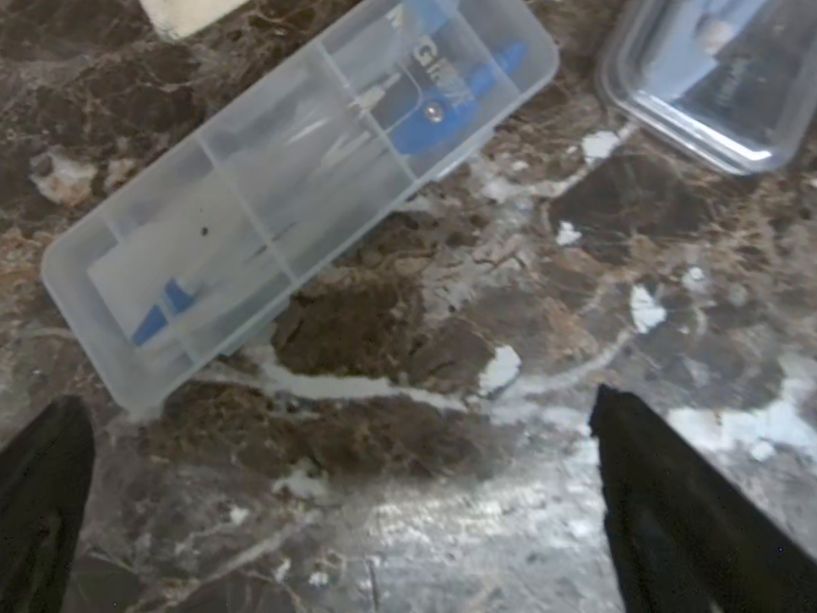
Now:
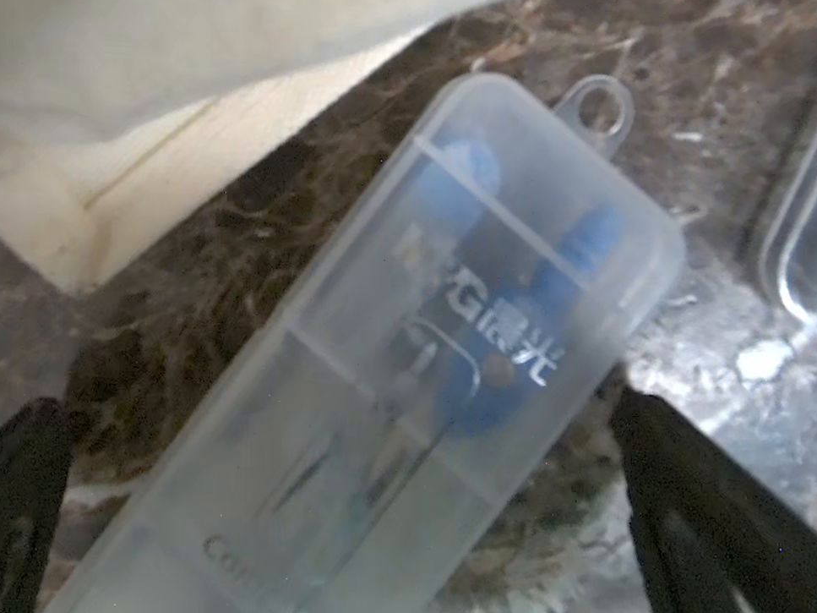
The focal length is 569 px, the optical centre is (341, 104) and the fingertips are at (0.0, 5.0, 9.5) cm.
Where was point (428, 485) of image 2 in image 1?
[377, 160]
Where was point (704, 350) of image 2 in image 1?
[561, 134]
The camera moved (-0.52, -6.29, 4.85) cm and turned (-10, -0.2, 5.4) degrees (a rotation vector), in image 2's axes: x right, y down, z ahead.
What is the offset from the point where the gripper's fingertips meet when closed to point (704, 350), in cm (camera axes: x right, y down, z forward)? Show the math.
Same point in image 1: (561, 134)
Lens distortion: small
Without the rotation = (561, 134) rotated by (10, 0.2, -5.4) degrees = (562, 13)
Shift in y = 13 - 350 = -337 px
Pixels from centre = 13 - 104 = -91 px
Depth = (focal length * move down - pixels from centre * move ahead) / shift = (569 * (-6.29) - (-91) * 4.85) / (-337) = (-3579.01 - (-441.35)) / (-337) = -3137.66 / (-337) = 9.3 cm
Right of the camera ~ 6.0 cm
Down from the camera ~ 3.8 cm
From the fingertips = (right, down, depth) - fingertips = (6.0, 3.8, 9.3) - (0.0, 5.0, 9.5) = (6.0, -1.2, -0.2) cm
Between the fingers? no
